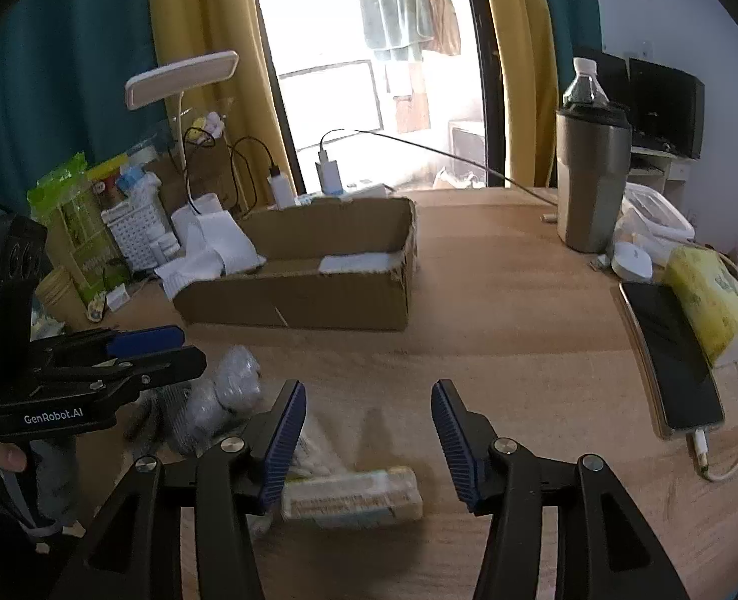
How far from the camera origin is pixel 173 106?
45.3 cm

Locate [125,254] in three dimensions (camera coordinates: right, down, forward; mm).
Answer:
(-425, -82, 413)

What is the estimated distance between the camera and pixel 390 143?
184.0cm

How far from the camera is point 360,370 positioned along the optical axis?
23.2 cm

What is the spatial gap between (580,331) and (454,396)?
186 mm

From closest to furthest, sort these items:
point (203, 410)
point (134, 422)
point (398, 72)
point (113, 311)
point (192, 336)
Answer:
1. point (203, 410)
2. point (134, 422)
3. point (192, 336)
4. point (113, 311)
5. point (398, 72)

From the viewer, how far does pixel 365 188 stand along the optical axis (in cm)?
46.9

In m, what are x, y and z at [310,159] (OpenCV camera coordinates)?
(-0.402, -0.965, 1.942)

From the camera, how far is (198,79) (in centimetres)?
27.1

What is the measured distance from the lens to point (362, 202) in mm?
311

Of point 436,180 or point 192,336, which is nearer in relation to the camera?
point 192,336

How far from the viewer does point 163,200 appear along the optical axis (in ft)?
1.514

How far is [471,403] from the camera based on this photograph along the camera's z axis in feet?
0.631

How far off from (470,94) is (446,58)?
243mm

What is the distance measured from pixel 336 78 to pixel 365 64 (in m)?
0.210

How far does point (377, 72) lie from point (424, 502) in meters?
1.901

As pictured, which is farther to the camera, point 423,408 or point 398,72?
point 398,72
